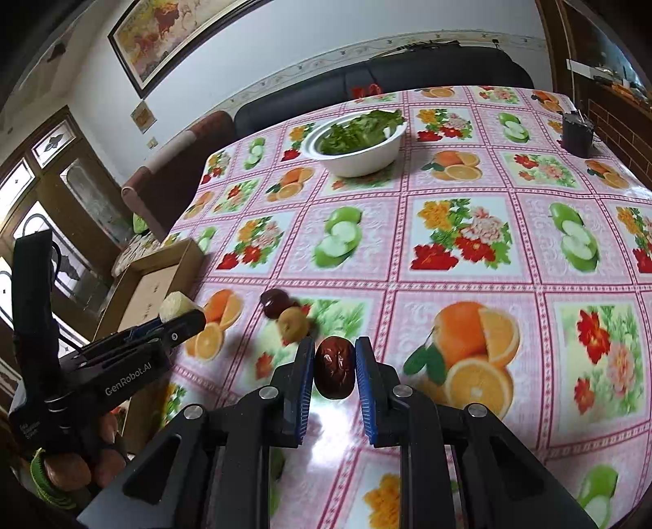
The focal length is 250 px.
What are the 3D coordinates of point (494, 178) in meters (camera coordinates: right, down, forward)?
(0.185, -0.117, 0.226)

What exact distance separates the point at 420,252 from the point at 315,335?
4.47 inches

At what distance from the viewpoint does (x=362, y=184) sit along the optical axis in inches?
11.78

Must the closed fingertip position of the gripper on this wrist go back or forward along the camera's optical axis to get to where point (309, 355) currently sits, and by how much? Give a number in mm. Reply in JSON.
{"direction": "back", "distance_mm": 24}

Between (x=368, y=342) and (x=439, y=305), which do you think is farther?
(x=439, y=305)

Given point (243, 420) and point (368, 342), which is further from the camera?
point (368, 342)

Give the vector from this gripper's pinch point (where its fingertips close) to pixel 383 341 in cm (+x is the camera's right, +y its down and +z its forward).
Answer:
(3.5, 0.7, 4.4)

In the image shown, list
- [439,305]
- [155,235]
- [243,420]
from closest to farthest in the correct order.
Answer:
[243,420], [439,305], [155,235]

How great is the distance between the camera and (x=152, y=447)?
0.142 feet

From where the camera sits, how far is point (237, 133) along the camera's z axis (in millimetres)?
1372

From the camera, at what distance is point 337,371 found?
11.5 centimetres

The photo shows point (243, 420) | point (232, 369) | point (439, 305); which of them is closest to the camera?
point (243, 420)

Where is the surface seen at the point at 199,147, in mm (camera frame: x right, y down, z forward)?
(-857, -856, 1290)

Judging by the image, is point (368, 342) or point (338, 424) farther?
point (338, 424)

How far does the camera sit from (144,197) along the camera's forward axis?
39.56 inches

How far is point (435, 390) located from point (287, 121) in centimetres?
53.6

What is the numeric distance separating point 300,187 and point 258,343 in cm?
23.8

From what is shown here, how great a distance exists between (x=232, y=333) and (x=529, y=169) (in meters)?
0.39

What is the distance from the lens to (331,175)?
34.4cm

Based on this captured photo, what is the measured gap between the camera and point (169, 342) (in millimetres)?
142

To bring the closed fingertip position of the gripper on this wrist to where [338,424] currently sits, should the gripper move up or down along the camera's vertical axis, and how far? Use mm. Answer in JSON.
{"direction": "down", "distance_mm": 58}

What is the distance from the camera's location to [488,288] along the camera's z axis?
0.539 feet

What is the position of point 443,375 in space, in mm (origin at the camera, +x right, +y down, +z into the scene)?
(71, 61, 142)

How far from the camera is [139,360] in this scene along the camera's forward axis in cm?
9.7

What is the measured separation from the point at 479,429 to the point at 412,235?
0.632 ft

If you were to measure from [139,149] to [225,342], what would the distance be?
293.8 cm

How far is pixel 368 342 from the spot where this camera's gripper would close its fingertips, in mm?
23
